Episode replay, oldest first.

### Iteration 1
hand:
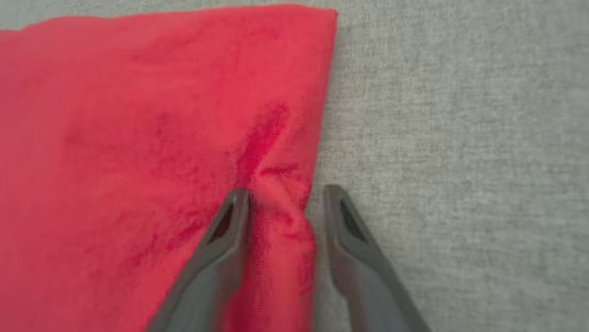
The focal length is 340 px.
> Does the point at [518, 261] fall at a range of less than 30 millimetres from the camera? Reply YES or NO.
NO.

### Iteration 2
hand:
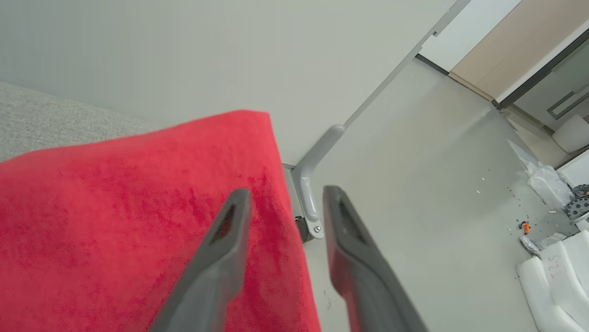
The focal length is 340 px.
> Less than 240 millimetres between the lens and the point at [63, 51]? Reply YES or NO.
NO.
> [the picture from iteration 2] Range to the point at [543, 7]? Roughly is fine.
The depth is 2679 millimetres.

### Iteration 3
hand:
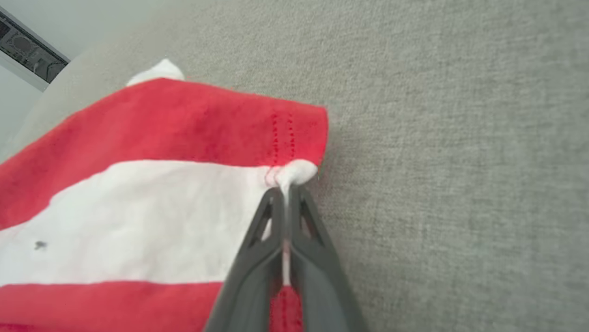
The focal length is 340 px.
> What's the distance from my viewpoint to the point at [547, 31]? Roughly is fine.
Maybe 115 millimetres.

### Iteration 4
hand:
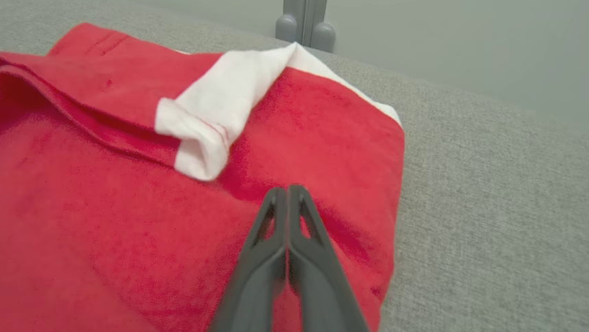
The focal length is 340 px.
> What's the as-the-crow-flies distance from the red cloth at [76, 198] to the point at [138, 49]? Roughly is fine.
Estimated: 80 millimetres.
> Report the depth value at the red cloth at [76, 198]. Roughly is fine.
Looks like 96 millimetres.
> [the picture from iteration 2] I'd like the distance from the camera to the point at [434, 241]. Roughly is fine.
1192 millimetres from the camera.
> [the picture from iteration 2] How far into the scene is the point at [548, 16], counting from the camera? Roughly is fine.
It's roughly 2750 millimetres from the lens.
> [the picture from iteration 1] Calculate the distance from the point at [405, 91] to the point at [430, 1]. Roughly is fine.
Roughly 37 millimetres.
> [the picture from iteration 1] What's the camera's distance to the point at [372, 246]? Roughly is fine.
It's 80 millimetres away.
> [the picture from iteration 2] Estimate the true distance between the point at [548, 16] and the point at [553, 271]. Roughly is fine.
Roughly 2431 millimetres.
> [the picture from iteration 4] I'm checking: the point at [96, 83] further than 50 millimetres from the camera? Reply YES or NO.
YES.
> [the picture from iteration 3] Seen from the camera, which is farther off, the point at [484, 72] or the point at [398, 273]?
The point at [484, 72] lies farther out.
